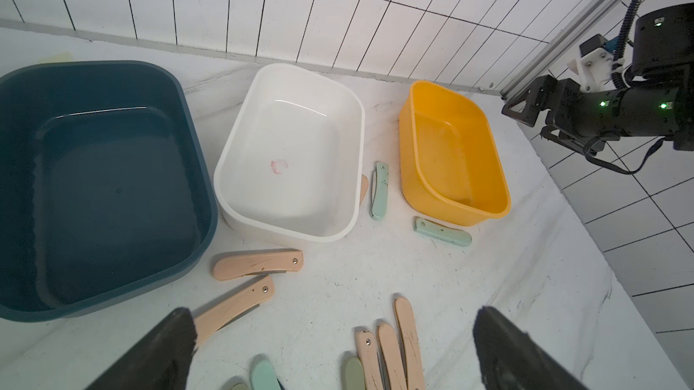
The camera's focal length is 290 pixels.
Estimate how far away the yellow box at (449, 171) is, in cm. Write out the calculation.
True size ≈ 25.1 cm
Edge pixels: (424, 81), (465, 225)
Apparent size = √((465 − 424)² + (225 − 81)²) = 150 px
Depth = focal length × true size ÷ apparent size = 290 × 25.1 ÷ 150 = 48.5 cm
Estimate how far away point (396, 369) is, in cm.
30.9
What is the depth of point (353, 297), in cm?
34.3
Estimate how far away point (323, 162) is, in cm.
43.1
